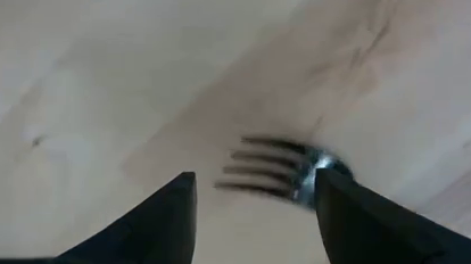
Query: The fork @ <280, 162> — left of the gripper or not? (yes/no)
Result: no
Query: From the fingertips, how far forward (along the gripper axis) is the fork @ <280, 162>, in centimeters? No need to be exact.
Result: 4 centimeters
